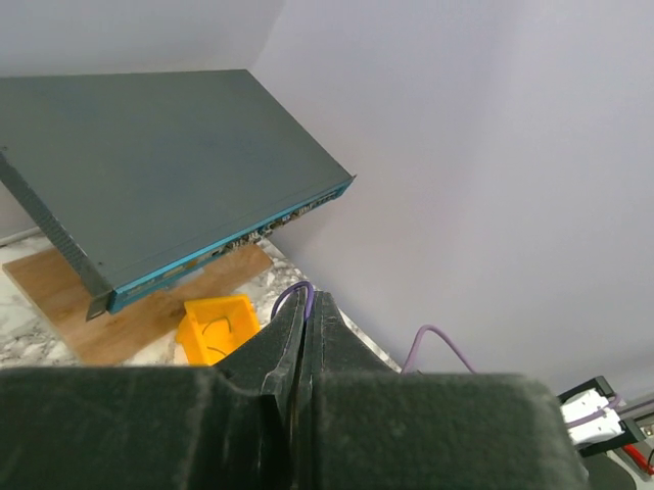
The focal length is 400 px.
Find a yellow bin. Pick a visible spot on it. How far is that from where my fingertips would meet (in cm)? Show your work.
Where the fingertips would meet: at (312, 300), depth ≈ 14.9 cm
Yellow bin: at (217, 326), depth ≈ 74.4 cm
Ahead = object depth - fingertip depth = 74.4 - 14.9 = 59.5 cm
Right of the fingertips ≈ -20.3 cm
Down from the fingertips ≈ 12.3 cm
Straight-line distance = √(ahead² + right² + down²) = √(59.5² + (-20.3)² + 12.3²) = 64.1 cm
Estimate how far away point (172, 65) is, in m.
0.635
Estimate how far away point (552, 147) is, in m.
0.668
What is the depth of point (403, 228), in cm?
84.8
